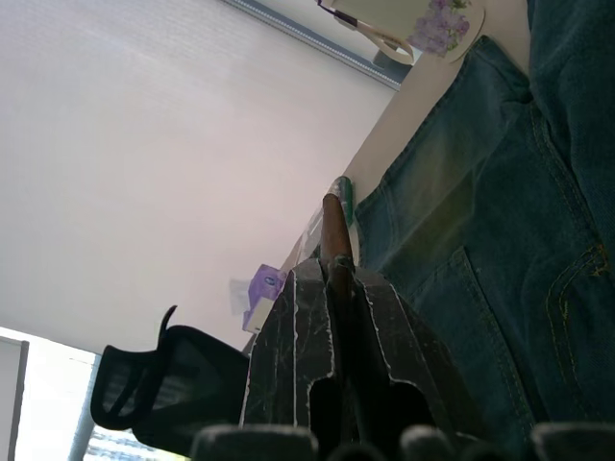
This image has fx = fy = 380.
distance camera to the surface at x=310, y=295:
0.074 m
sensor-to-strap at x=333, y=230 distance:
0.099 m
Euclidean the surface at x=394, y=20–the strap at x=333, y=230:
0.399 m
